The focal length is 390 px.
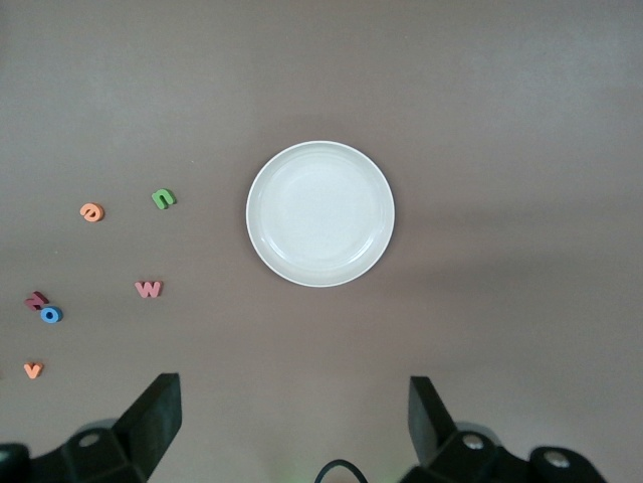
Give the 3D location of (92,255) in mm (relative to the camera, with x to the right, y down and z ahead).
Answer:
(-331, 17, 552)

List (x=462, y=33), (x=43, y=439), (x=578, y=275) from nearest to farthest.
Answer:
1. (x=462, y=33)
2. (x=578, y=275)
3. (x=43, y=439)

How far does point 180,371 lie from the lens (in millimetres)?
604

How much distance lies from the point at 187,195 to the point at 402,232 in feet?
0.995

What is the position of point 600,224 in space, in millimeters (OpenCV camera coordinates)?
(396, -26, 552)

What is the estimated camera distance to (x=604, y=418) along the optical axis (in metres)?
0.628

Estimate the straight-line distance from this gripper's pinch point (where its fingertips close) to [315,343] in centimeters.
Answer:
43.9

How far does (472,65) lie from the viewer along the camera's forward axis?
0.498 meters

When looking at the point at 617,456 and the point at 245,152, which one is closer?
the point at 245,152

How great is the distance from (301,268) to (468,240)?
24.1cm

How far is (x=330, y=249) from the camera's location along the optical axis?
0.551 m

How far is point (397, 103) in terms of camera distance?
507 mm

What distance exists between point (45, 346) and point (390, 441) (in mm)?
563

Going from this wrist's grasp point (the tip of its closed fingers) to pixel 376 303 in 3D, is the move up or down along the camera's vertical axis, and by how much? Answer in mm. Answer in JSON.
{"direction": "down", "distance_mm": 29}

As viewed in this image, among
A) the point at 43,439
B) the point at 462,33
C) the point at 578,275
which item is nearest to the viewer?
the point at 462,33

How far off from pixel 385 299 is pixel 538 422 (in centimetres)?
33.9

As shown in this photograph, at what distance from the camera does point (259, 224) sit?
0.533 meters

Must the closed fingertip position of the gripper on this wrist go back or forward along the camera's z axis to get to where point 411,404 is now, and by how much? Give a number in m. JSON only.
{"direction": "back", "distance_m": 0.023}

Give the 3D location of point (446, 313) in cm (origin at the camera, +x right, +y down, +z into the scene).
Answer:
(18.3, 10.5, 58.1)

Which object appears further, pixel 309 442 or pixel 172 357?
pixel 309 442

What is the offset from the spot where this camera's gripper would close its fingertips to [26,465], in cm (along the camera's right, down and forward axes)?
(-6.7, -0.1, -6.2)

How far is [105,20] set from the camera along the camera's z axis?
1.570ft

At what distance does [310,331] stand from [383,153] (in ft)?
0.918

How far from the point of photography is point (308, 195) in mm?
531

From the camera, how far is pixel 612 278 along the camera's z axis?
571 millimetres

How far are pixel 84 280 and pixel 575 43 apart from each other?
29.18 inches

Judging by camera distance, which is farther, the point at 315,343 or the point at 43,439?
the point at 43,439
